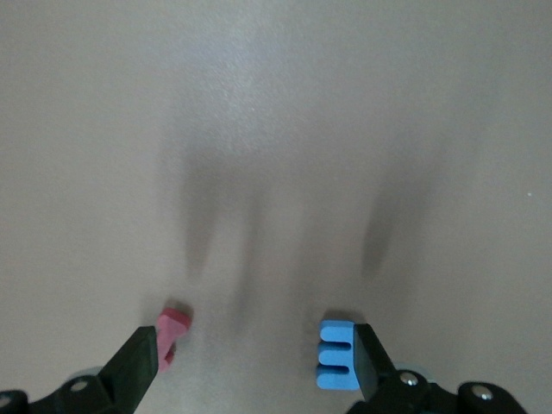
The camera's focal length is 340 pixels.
- how much do we shift the wrist sideways to center the fingers on the red letter @ (172,332)
Report lengths in cm. Format: JSON Count right as positive.
- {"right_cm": -4.5}
